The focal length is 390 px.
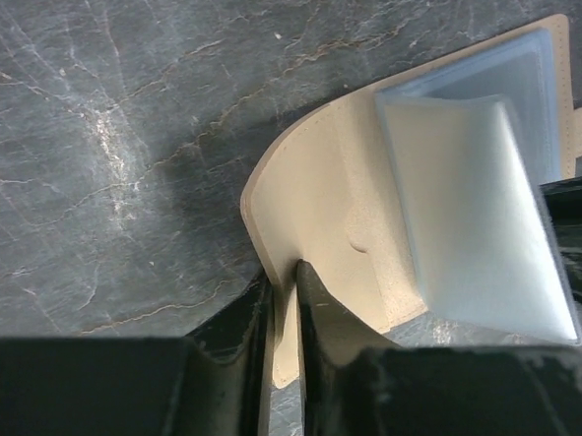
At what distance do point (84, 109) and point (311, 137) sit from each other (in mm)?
76

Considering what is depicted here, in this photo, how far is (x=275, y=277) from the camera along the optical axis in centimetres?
12.9

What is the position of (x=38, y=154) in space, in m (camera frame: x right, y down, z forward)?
(-0.082, -0.021, 0.124)

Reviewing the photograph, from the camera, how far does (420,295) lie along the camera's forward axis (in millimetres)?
175

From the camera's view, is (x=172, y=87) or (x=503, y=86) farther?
(x=503, y=86)

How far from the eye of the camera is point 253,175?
0.452 ft

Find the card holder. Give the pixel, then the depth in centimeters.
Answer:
(334,193), 15.1 centimeters

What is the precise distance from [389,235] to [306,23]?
88 millimetres

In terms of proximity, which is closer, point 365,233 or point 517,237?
point 517,237

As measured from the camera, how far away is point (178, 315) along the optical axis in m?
0.152

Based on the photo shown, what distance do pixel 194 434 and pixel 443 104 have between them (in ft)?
0.409

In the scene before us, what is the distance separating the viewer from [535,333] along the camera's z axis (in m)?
0.132

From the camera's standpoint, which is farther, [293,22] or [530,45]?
[530,45]

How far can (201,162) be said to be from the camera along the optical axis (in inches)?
5.37

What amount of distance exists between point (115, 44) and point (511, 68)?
14.6cm

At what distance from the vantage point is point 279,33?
12.9 cm

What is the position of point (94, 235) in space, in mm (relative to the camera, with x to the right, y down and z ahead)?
(-70, 6, 135)

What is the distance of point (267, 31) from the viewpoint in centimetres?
12.8

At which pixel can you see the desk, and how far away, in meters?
[97,145], 0.127 meters
